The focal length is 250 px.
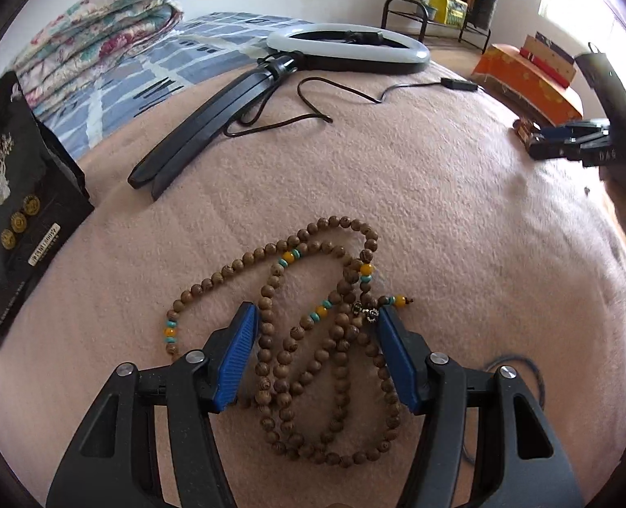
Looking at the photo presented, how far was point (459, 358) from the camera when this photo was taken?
0.10 meters

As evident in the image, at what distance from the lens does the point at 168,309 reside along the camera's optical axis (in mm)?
115

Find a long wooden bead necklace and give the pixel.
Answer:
[314,346]

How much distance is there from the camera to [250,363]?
10.6 cm

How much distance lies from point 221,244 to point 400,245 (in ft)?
0.33

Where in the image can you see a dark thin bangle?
(535, 374)

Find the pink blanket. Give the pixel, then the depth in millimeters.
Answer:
(436, 215), 144 millimeters

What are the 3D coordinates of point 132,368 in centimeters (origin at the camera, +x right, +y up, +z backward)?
(-6.1, -4.0, -6.3)

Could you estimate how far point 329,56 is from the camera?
0.725ft

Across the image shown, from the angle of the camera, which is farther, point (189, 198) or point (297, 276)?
point (189, 198)

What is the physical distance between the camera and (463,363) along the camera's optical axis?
0.338 ft

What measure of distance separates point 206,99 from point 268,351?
0.24 metres

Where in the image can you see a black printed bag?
(20, 215)

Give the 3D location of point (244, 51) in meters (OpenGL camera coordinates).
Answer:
(-0.117, 0.339, -0.311)

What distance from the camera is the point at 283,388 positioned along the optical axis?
99mm

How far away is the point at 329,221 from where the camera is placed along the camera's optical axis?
13.8cm

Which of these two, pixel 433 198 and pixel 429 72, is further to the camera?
pixel 429 72

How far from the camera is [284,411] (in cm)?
9.4

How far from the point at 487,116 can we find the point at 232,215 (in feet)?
0.98

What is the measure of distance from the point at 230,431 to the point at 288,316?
0.208 ft

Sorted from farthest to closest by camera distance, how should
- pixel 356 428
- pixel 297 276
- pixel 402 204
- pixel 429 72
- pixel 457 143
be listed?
pixel 429 72 → pixel 457 143 → pixel 402 204 → pixel 297 276 → pixel 356 428
